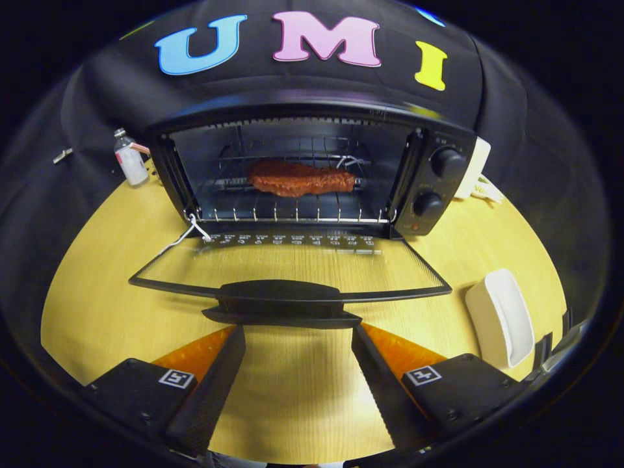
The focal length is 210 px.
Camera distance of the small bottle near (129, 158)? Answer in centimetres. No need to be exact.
About 35cm.
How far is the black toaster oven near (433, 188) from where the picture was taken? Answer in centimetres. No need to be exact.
About 21cm.
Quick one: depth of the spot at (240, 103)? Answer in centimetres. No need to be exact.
About 14cm.
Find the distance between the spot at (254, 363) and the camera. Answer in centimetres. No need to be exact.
About 17cm.
